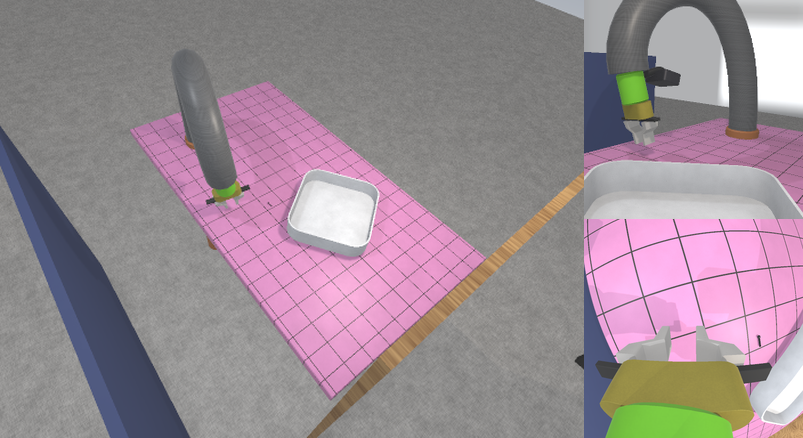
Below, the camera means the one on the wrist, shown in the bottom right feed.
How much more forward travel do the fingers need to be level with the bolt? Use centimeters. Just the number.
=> 3.6
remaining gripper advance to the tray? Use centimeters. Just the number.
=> 0.8
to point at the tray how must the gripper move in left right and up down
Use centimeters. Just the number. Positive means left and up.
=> [-16.9, -6.3]
